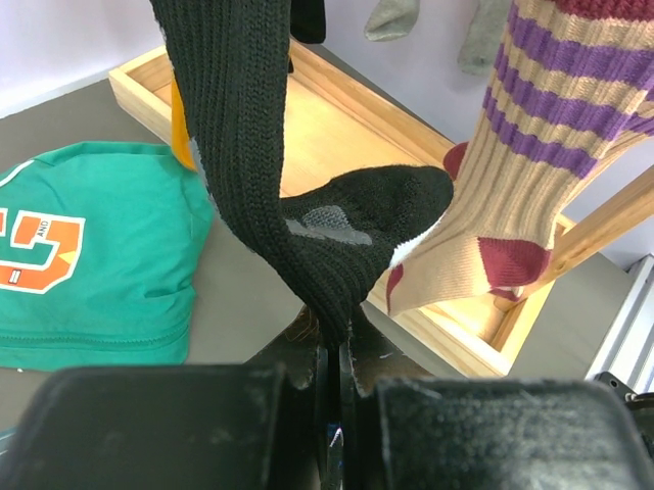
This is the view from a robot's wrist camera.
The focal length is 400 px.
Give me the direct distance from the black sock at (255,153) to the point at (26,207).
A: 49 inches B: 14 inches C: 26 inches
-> B
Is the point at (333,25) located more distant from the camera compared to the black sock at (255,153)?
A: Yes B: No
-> A
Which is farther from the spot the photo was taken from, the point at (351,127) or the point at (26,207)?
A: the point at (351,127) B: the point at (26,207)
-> A
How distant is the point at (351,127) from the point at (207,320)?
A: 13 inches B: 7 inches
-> A
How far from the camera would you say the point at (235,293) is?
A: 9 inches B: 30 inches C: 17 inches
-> C
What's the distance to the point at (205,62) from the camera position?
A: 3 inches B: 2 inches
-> A
